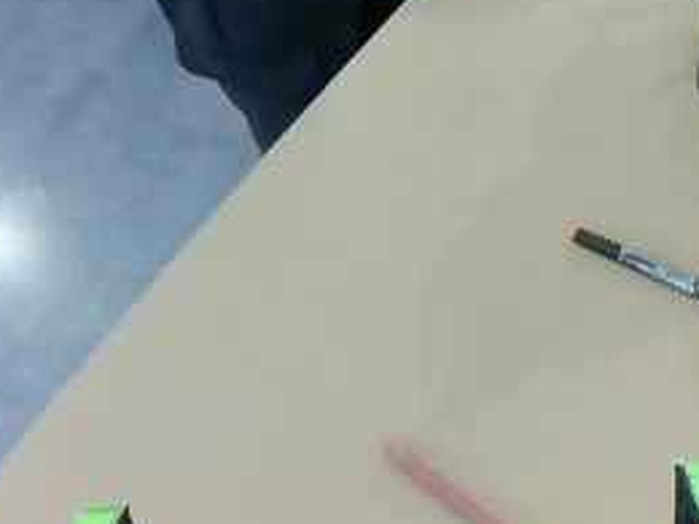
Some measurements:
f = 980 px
Query: Need depth of the surface at x=326, y=326 from the camera.
Result: about 605mm
Query: Guess how far the surface at x=9, y=219 is from the lens.
Result: about 1887mm
Query: what is distance between the surface at x=280, y=412 and the surface at x=350, y=511
Result: about 76mm
Query: Let me check the distance from the brownish-red pencil near x=485, y=519 to the surface at x=326, y=326.
Result: about 157mm
Query: Is the brownish-red pencil near x=485, y=519 less than 300mm away from where the picture was taken?
Result: no
Query: Camera distance of the surface at x=280, y=412?
Result: about 586mm
